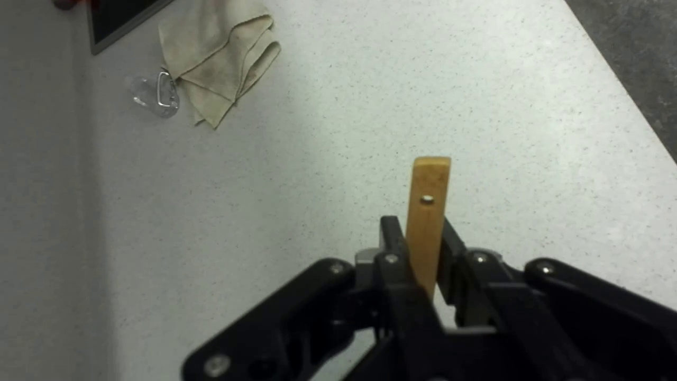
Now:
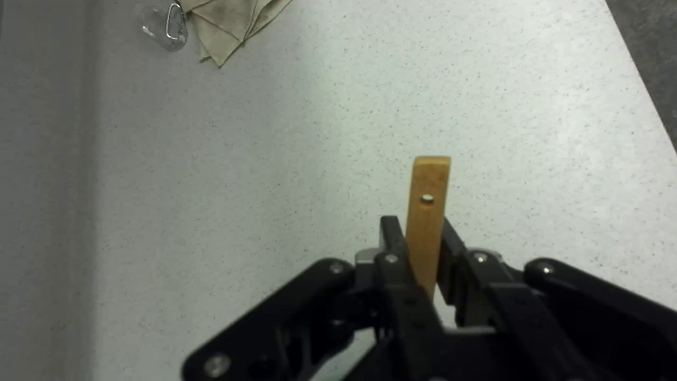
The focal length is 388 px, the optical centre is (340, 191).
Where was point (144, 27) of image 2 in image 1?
[135, 98]
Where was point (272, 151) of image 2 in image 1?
[278, 206]
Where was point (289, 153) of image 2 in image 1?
[295, 206]
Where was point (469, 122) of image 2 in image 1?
[469, 157]
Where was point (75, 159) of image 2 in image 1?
[83, 235]
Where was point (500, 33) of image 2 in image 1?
[484, 66]
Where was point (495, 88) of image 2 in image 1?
[489, 121]
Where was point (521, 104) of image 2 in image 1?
[517, 134]
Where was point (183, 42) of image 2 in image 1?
[175, 108]
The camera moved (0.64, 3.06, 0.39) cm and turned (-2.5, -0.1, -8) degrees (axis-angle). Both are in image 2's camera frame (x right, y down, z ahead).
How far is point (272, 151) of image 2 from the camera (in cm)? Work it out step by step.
In image 1: (278, 206)
Lens distortion: small
Without the rotation = (278, 206) rotated by (2.5, 0.1, 8) degrees = (278, 180)
Parallax in y = 180 - 151 = 29 px
Pixels from centre = 180 - 191 = -11 px
Depth = (focal length * move down - pixels from centre * move ahead) / parallax = (388 * 3.06 - (-11) * 0.39) / 29 = (1187.28 - (-4.29)) / 29 = 1191.57 / 29 = 41.1 cm
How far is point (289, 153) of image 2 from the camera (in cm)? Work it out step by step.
In image 1: (295, 206)
Lens distortion: small
Without the rotation = (295, 206) rotated by (2.5, 0.1, 8) degrees = (295, 183)
Parallax in y = 183 - 153 = 30 px
Pixels from centre = 183 - 191 = -8 px
Depth = (focal length * move down - pixels from centre * move ahead) / parallax = (388 * 3.06 - (-8) * 0.39) / 30 = (1187.28 - (-3.12)) / 30 = 1190.4 / 30 = 39.7 cm
